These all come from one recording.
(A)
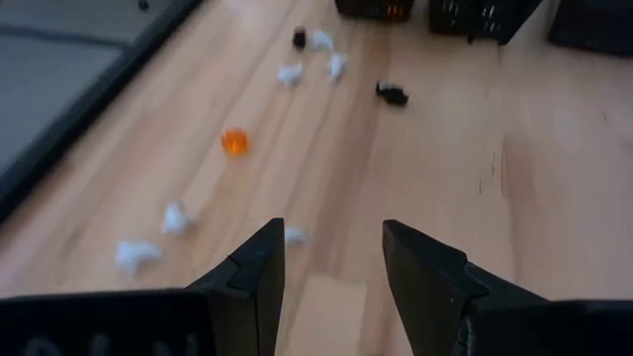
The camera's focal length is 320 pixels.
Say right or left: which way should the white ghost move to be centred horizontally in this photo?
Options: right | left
right
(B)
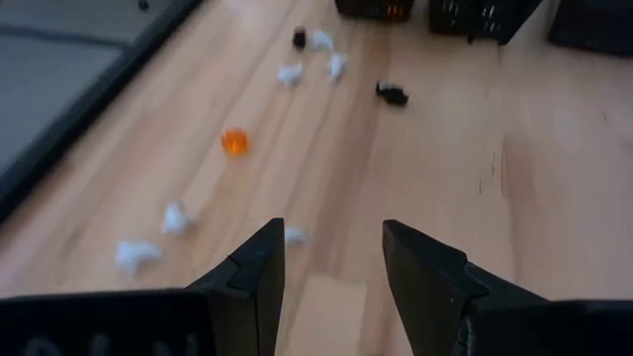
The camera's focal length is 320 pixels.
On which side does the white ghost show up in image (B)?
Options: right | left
left
